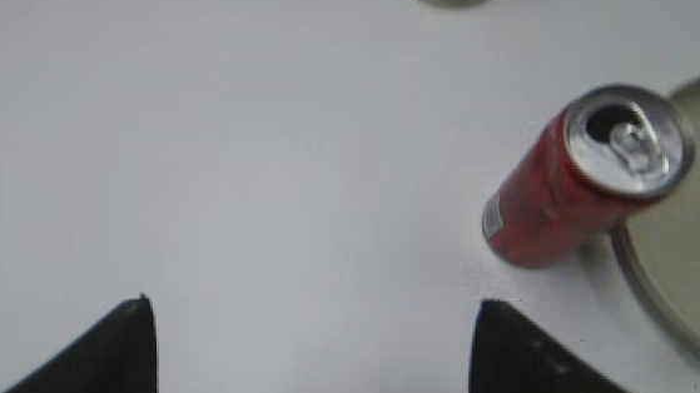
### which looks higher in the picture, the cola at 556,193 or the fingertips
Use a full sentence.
In the picture, the cola at 556,193 appears higher than the fingertips.

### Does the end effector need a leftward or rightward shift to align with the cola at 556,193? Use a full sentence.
From the hand's current position, the cola at 556,193 is to the right.

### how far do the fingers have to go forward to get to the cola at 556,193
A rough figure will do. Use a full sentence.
Projected onto the approach axis, the distance from the fingertips to the cola at 556,193 comes to 6 inches.

